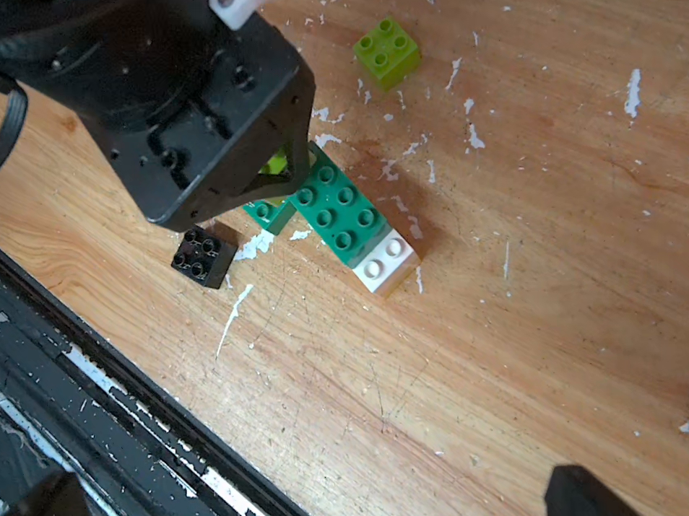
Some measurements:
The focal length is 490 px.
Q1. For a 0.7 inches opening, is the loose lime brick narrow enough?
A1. No

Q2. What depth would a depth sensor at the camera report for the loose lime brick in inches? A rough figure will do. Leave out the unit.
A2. 12

